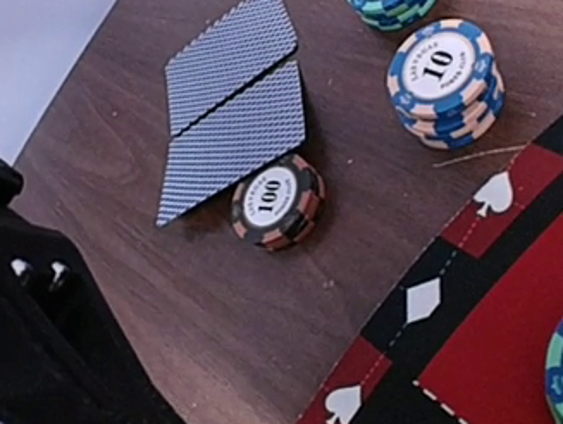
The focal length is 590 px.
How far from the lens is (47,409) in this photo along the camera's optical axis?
0.083 meters

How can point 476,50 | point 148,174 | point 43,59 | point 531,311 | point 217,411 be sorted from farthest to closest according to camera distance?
point 43,59 > point 148,174 > point 217,411 > point 476,50 > point 531,311

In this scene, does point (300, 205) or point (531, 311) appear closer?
point (531, 311)

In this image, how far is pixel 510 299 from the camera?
16.6cm

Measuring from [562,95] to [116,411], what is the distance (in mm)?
170

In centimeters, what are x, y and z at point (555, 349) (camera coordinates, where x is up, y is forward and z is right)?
(-3.6, 14.3, 7.4)

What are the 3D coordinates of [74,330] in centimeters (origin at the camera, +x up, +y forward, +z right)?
(-2.6, 12.0, -4.4)

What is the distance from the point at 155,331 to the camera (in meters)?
0.257

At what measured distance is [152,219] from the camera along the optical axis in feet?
0.960

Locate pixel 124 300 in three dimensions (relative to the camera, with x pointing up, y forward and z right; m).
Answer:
(-0.044, 0.278, -0.076)

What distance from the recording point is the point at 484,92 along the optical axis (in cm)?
18.5

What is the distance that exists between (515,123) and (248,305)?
12.2 centimetres

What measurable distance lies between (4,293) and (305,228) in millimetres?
154

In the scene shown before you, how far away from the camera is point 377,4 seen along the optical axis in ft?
0.753

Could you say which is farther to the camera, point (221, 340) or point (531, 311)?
point (221, 340)

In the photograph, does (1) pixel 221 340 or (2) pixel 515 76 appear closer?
(2) pixel 515 76

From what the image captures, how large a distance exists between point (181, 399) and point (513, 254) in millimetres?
142

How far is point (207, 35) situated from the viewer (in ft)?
1.089

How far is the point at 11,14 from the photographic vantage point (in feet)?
1.390

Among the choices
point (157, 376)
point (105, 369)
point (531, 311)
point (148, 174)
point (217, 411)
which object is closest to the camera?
point (105, 369)

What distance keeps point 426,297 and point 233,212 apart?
3.67 inches

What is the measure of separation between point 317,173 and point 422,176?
45 mm

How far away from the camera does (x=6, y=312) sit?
7.9 centimetres
